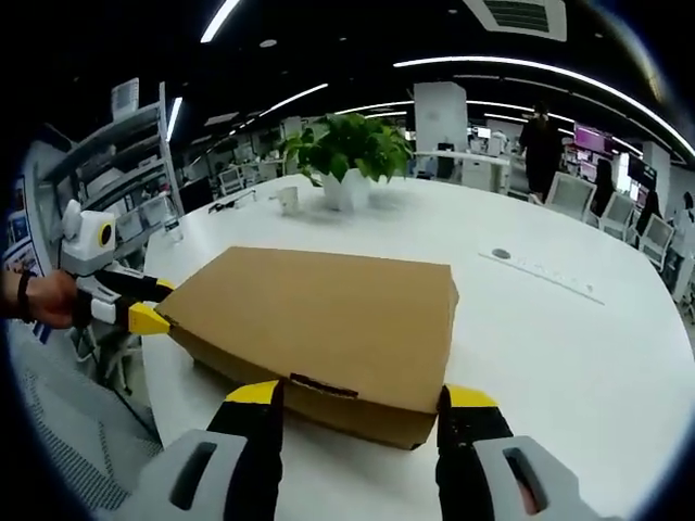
- how about the point at x=412, y=382, is it farther than 0.2 meters from the camera
Format: JSON
- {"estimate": false}
- What is the depth value of the point at x=390, y=166? Measure in metres. Format: JSON
- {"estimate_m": 0.574}
- Can you tell how far the point at x=266, y=345 is from the camera? Measure in metres. Format: JSON
- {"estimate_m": 0.136}
